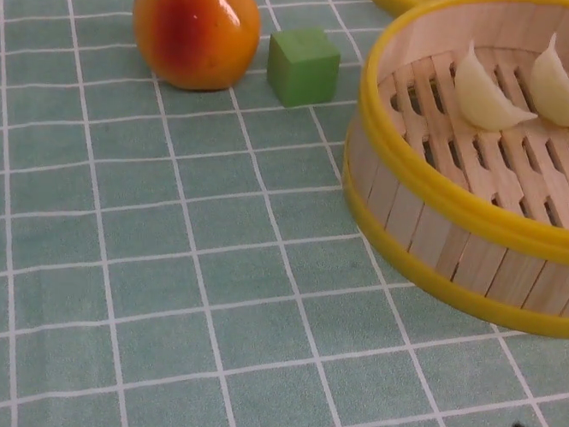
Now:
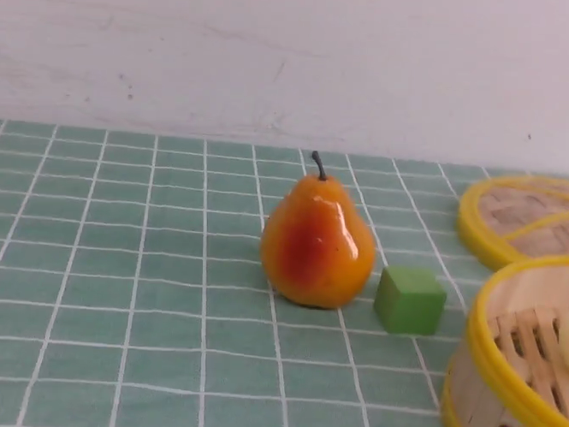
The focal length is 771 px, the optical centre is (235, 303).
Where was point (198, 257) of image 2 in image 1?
[68, 48]
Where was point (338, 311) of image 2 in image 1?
[229, 91]
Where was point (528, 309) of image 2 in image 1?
[425, 57]
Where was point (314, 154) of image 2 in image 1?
out of view
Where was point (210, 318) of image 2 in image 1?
[93, 123]
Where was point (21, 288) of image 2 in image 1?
out of view
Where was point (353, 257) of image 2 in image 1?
[236, 28]
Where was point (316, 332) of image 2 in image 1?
[208, 119]
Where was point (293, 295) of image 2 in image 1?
[178, 82]
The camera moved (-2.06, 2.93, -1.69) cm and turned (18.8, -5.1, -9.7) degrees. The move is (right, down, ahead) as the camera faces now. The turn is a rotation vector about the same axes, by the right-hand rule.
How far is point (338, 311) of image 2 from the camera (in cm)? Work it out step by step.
Match in image 1: (229, 91)
Lens distortion: small
Corrected for the turn = (229, 91) rotated by (-18.8, 5.1, 9.7) degrees = (311, 355)
Parallax in y = 355 - 311 = 44 px
Pixels from centre = 355 - 303 = 52 px
Depth = (focal length · move down - pixels from centre · move ahead) / parallax = (771 · 2.93 - 52 · (-1.69)) / 44 = (2259.03 - (-87.88)) / 44 = 2346.91 / 44 = 53.3 cm
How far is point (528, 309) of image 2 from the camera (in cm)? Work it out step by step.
Match in image 1: (425, 57)
Lens distortion: small
Corrected for the turn = (425, 57) rotated by (-18.8, 5.1, 9.7) degrees = (508, 354)
Parallax in y = 354 - 309 = 45 px
Pixels from centre = 354 - 303 = 51 px
Depth = (focal length · move down - pixels from centre · move ahead) / parallax = (771 · 2.93 - 51 · (-1.69)) / 45 = (2259.03 - (-86.19)) / 45 = 2345.22 / 45 = 52.1 cm
